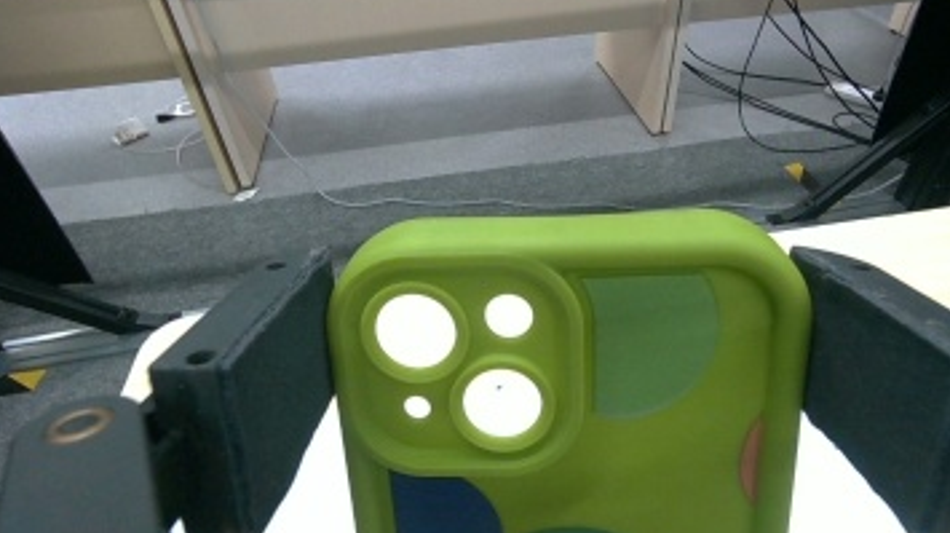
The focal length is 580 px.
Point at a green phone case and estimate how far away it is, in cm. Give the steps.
Pixel: (571, 352)
Edge pixels: (335, 385), (801, 385)
Size in the image = 801 − 335 = 466 px
True size ≈ 7.2 cm
Distance = focal length × true size ÷ size in the image = 580 × 7.2 ÷ 466 = 9.0 cm
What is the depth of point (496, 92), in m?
1.970
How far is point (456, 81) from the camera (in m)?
2.047
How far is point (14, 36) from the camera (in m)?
1.269
